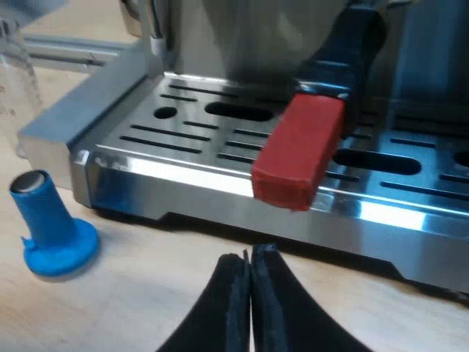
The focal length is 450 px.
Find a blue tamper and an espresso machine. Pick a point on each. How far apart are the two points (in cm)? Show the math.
Blue tamper: pixel (62, 243), depth: about 30.7 cm
Espresso machine: pixel (163, 133), depth: about 33.6 cm
Difference in the image plane: about 10.1 cm
Depth difference = 33.6 - 30.7 = 2.9 cm
Total distance = sqrt(difference in the image plane^2 + depth difference^2) = sqrt(10.1^2 + 2.9^2) = 10.5 cm
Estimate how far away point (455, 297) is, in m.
0.28
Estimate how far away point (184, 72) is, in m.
0.40
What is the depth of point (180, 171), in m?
0.30
